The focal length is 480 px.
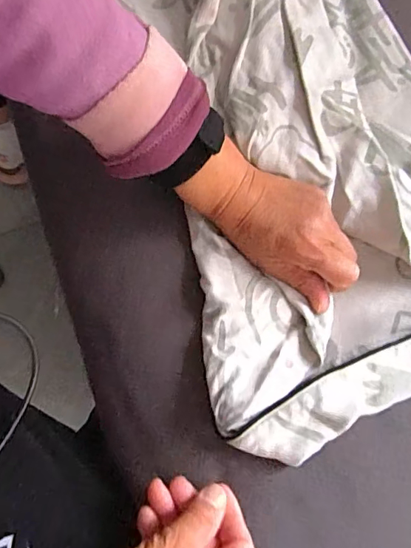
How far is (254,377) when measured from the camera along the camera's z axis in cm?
35.5

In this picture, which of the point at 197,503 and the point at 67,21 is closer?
the point at 67,21

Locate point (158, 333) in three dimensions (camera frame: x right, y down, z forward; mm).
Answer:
(-38, 44, 393)

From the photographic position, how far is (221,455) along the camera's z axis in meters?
0.368

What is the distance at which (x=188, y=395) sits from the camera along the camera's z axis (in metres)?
0.378

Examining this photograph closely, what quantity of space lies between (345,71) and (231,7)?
0.117 metres

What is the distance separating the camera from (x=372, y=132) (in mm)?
401

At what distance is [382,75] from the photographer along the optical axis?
1.333ft

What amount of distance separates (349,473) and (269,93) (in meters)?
0.288

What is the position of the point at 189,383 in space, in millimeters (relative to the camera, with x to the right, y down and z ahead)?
(-13, 80, 380)

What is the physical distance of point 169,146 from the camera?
30.5 cm

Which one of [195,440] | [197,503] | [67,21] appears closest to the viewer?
[67,21]

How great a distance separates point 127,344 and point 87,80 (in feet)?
0.714

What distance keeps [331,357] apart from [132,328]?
0.519 feet

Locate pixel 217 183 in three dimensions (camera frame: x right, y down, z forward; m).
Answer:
(0.009, -0.069, 0.349)

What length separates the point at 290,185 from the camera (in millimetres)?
379

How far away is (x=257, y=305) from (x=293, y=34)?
22.9 cm

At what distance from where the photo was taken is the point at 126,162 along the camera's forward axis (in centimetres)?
31.7

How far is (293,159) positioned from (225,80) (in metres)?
0.090

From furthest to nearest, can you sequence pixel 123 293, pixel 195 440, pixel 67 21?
pixel 123 293 > pixel 195 440 > pixel 67 21

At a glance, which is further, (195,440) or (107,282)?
(107,282)

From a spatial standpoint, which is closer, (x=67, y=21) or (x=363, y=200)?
(x=67, y=21)

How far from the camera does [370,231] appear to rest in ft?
1.269
